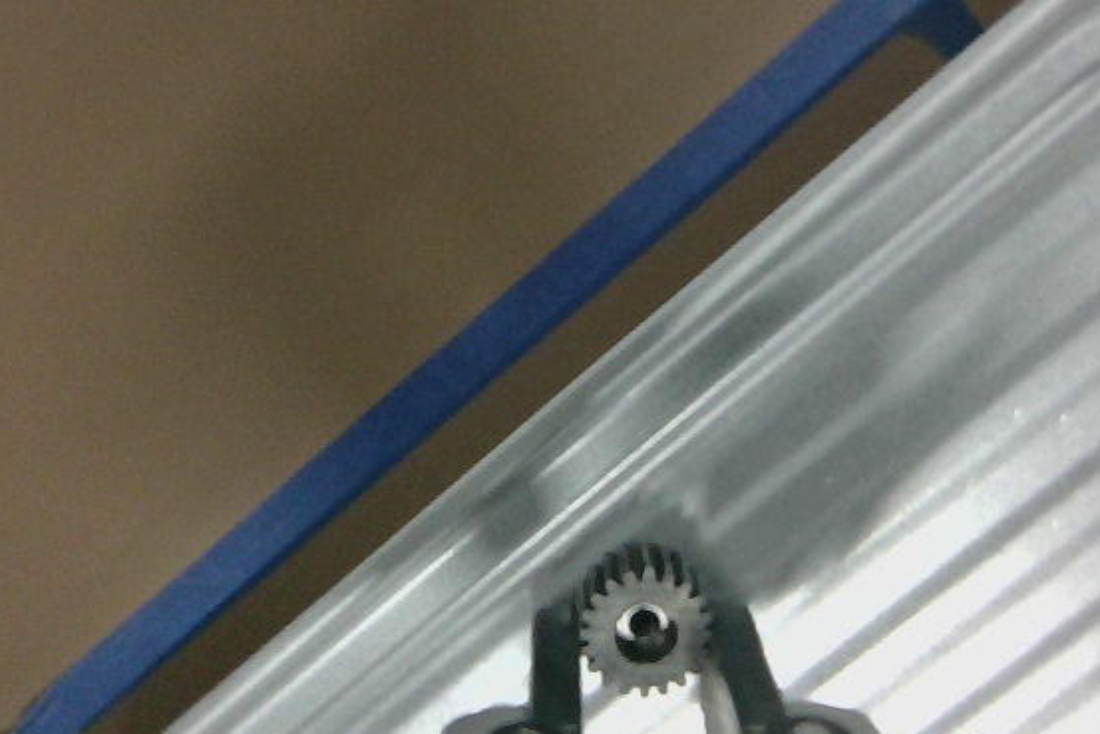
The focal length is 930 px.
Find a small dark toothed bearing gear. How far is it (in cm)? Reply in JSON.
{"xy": [641, 611], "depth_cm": 15.4}
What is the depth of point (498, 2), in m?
0.151
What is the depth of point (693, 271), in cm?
15.3
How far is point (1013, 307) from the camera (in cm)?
14.9
